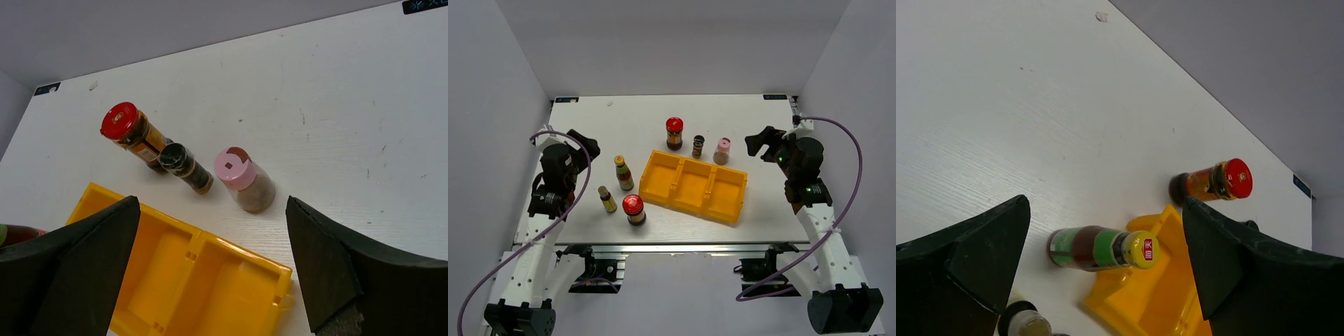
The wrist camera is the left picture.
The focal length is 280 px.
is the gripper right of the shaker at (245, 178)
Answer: Nope.
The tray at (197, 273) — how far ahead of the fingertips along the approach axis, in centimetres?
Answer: 3.6 centimetres.
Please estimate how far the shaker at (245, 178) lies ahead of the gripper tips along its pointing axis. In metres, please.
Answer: 0.125 metres.
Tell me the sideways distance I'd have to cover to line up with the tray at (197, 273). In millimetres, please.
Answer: Left 28 millimetres.
